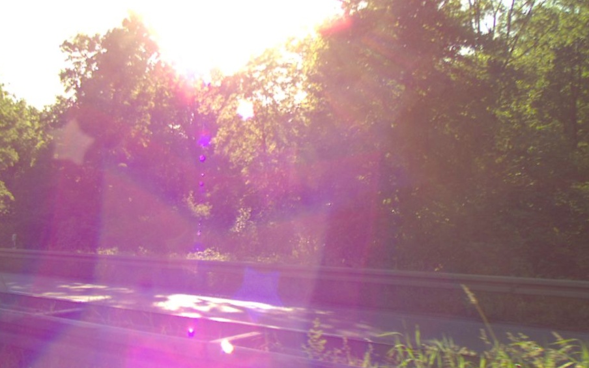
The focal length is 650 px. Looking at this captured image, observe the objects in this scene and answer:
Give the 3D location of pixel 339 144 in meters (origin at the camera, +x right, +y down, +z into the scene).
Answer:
(1.26, -1.14, 19.91)

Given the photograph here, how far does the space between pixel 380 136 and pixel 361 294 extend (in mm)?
5687

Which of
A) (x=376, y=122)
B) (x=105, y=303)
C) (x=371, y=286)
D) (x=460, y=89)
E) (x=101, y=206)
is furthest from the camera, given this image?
(x=101, y=206)

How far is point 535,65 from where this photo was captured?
39.0 m

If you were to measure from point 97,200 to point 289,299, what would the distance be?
769 inches

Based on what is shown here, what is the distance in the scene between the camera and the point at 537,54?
134 ft

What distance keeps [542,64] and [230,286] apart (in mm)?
30264

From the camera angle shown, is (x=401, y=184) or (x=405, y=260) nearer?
(x=405, y=260)

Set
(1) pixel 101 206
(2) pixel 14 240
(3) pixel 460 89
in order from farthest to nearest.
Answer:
1. (1) pixel 101 206
2. (2) pixel 14 240
3. (3) pixel 460 89

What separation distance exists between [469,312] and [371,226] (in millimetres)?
5621

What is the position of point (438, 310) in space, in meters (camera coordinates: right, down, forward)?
(2.75, 2.40, 13.21)

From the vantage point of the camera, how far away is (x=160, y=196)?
171ft

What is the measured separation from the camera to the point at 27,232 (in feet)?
91.5

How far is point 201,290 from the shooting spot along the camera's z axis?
16432mm

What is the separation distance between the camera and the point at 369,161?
19.1m

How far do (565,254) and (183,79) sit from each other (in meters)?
26.6

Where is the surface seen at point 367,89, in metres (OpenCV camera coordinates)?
(1.87, -2.42, 17.83)

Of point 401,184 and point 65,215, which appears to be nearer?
point 401,184

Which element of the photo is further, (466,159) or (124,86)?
(124,86)

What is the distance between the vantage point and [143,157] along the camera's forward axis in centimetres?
3966

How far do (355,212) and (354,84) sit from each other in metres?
3.50

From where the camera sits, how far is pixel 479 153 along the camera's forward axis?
1719cm

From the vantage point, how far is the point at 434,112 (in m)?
17.8
